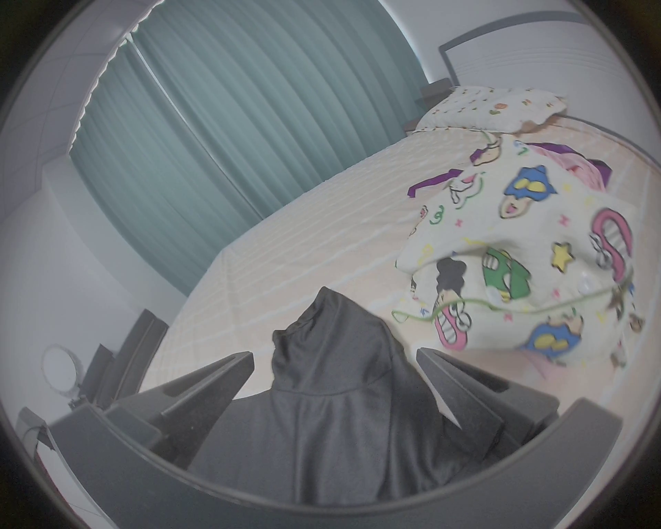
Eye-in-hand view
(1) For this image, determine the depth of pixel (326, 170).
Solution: Close to 125.4 centimeters.
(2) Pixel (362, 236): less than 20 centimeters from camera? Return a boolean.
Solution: false
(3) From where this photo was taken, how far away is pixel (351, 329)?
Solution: It's roughly 21.0 centimeters from the lens.
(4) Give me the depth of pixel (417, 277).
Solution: Roughly 16.7 centimeters from the viewpoint.
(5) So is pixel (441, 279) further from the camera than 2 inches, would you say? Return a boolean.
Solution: true
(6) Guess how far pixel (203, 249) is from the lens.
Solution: Roughly 161.1 centimeters from the viewpoint.
